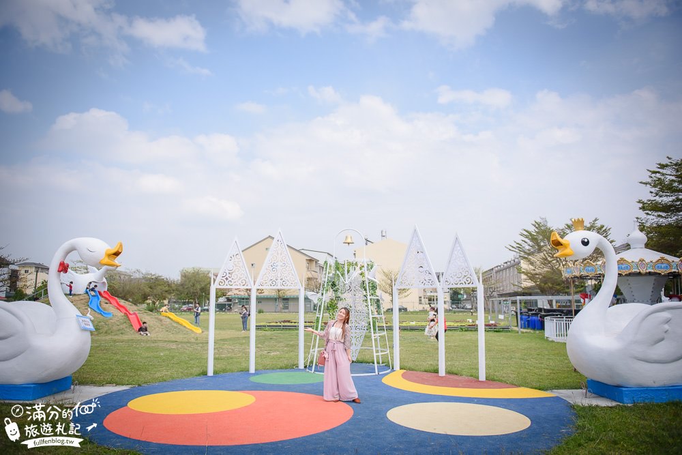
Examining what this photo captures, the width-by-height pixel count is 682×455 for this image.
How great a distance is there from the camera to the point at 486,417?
657 cm

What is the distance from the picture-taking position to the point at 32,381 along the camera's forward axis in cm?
732

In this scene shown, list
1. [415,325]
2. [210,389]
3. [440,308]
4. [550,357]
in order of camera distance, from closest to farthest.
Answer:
1. [210,389]
2. [440,308]
3. [550,357]
4. [415,325]

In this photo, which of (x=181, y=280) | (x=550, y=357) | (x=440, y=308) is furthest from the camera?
(x=181, y=280)

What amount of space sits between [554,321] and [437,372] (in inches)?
433

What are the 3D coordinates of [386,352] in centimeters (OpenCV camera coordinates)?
(127, 350, 1230)

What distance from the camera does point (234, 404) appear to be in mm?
7473

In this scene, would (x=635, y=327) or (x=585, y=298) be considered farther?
(x=585, y=298)

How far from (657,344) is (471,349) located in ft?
30.5

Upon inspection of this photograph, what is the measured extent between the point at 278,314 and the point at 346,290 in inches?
1602

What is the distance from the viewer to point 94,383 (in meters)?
9.12

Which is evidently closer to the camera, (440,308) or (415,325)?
(440,308)

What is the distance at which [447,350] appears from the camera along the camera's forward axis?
15695 millimetres

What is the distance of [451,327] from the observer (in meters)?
26.5

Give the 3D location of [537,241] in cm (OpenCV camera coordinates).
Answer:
(1622, 113, 3622)

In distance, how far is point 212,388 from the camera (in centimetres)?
895

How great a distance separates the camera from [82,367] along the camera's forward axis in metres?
11.1

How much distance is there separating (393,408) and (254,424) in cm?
232

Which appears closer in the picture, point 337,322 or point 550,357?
point 337,322

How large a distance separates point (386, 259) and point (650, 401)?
52265mm

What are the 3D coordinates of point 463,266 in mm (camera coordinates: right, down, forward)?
(2939, 933, 10516)

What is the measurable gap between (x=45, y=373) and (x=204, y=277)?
2001 inches

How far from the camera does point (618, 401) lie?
7.28 m
